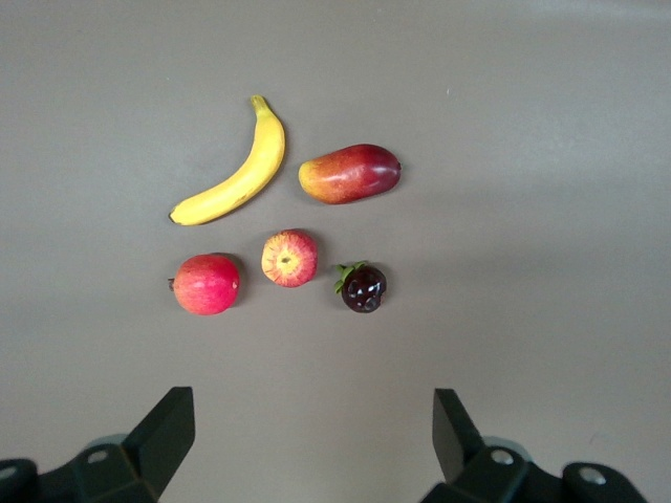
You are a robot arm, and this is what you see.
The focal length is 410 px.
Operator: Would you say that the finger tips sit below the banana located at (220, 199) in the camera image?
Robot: Yes.
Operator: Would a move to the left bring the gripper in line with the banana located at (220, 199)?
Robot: yes
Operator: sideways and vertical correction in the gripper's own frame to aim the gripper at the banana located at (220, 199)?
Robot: Shift 5.3in to the left and 4.0in up.
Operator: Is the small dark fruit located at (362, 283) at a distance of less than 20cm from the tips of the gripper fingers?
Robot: no
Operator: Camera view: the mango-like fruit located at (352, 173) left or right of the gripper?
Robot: Right, judging by the image.
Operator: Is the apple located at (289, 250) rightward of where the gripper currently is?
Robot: no
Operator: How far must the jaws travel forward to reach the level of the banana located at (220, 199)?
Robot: 13.6in along the approach axis.
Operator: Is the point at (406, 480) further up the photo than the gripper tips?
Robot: No.
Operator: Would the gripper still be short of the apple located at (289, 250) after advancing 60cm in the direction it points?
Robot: no
